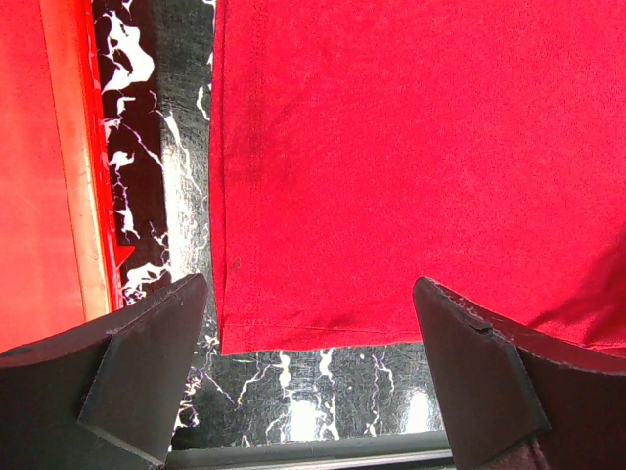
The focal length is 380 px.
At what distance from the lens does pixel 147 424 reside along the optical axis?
98 mm

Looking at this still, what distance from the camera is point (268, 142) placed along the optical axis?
0.827 ft

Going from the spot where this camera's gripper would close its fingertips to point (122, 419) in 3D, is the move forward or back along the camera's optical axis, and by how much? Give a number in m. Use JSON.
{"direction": "back", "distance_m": 0.063}

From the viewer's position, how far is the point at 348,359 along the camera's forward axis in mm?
310

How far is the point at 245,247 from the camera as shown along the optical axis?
10.49 inches

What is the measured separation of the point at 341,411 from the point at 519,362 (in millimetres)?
275

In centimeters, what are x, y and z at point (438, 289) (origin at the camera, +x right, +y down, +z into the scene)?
(4.2, 1.7, 12.9)

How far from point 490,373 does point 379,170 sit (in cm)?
20.0

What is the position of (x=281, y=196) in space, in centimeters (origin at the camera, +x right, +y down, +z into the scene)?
(-2.3, -2.9, 26.2)

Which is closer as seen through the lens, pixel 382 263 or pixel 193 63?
pixel 193 63

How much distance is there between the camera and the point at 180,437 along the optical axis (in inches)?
11.86

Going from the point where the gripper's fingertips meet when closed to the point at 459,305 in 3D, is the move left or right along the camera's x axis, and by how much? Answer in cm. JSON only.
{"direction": "right", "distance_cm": 4.4}

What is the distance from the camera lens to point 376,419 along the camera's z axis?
0.331 m

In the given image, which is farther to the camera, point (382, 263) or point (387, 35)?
point (382, 263)

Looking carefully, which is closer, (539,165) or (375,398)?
(539,165)

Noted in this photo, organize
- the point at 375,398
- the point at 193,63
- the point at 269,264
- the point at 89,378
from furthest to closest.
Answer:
the point at 375,398 > the point at 269,264 > the point at 193,63 > the point at 89,378

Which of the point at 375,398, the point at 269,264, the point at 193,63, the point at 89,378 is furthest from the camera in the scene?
the point at 375,398

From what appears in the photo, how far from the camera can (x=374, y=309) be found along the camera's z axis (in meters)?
0.296

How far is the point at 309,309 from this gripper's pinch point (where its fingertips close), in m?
0.143

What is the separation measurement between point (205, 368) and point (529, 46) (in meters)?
0.333

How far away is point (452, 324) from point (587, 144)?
270mm

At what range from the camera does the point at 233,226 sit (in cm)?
26.1

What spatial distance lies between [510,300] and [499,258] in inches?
1.58

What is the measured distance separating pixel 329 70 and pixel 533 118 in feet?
0.520

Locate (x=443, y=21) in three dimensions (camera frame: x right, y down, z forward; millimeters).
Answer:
(86, -145, 252)

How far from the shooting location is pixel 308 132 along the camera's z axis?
0.839 feet

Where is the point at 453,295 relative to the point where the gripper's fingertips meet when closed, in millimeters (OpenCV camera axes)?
(47, -1, -26)
